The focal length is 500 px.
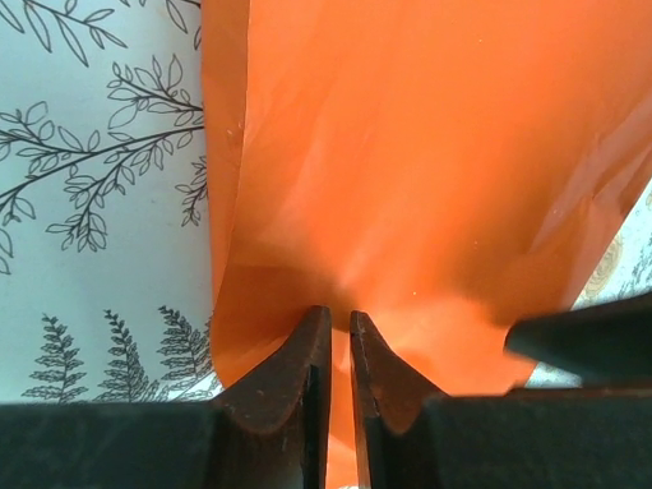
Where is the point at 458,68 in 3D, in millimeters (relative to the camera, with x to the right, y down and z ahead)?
(39, -52, 147)

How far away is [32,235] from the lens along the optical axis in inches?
4.01

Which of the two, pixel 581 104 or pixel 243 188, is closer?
pixel 243 188

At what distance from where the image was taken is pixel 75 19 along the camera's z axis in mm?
94

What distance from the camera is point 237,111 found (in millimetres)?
114

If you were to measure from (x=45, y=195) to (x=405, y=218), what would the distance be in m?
0.096

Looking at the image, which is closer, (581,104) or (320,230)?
(320,230)

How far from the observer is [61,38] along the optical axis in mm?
94

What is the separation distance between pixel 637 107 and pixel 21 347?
228mm

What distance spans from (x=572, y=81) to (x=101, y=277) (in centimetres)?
16.7

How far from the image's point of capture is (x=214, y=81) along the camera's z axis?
0.111 meters

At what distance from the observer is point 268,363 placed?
0.326 feet

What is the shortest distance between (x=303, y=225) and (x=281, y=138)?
0.076 feet

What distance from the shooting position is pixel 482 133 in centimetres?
16.2

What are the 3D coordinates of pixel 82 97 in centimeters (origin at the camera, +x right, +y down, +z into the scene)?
(-4.8, -2.9, 9.9)

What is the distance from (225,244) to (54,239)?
0.038 meters

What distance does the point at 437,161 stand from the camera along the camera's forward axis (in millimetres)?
154

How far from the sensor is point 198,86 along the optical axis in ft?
0.363

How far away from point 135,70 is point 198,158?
23mm

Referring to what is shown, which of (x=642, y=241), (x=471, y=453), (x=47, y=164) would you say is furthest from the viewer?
(x=642, y=241)

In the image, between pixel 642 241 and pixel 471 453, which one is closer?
pixel 471 453

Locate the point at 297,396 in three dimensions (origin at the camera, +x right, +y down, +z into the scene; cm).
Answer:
(-0.5, 2.5, 8.1)

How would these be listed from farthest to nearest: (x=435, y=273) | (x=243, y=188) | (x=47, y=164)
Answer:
(x=435, y=273) > (x=243, y=188) > (x=47, y=164)
